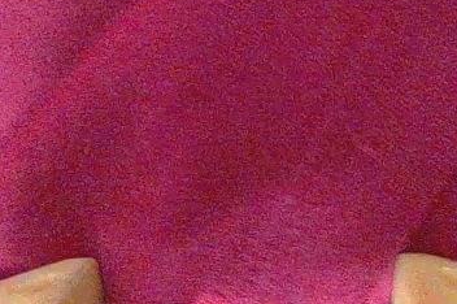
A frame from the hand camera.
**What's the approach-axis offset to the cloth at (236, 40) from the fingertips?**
13 millimeters.

